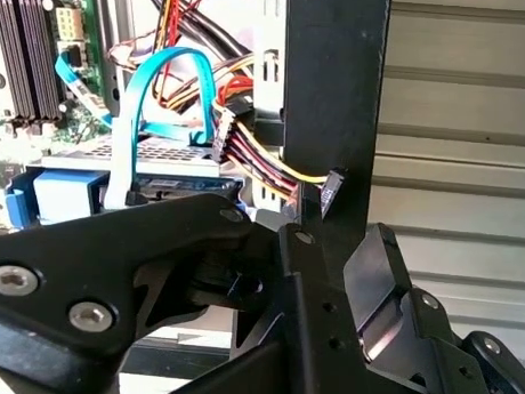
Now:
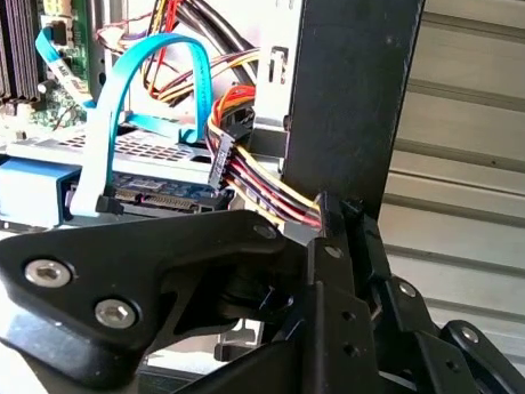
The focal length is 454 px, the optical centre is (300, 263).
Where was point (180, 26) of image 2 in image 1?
[183, 39]
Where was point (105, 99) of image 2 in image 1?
[125, 110]
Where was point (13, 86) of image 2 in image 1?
[36, 108]
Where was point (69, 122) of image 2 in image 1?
[89, 136]
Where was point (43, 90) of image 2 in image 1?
[64, 109]
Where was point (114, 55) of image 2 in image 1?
[125, 71]
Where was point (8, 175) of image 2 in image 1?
[45, 184]
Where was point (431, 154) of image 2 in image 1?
[426, 136]
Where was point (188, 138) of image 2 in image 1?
[199, 139]
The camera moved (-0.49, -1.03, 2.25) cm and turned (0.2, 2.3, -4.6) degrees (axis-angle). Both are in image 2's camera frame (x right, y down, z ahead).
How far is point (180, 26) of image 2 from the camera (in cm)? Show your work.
In image 1: (183, 39)
Lens distortion: small
With the camera's turn undone = (183, 39) rotated by (-0.2, -2.3, 4.6) degrees = (182, 29)
Shift in y = 29 - 26 = 3 px, too small to triangulate
Estimated depth ≈ 25.9 cm
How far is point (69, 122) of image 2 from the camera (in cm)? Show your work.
In image 1: (89, 136)
Lens distortion: small
With the camera's turn undone = (89, 136) rotated by (-0.2, -2.3, 4.6) degrees = (78, 118)
Shift in x = 78 - 69 = 9 px, too small to triangulate
Estimated depth ≈ 31.7 cm
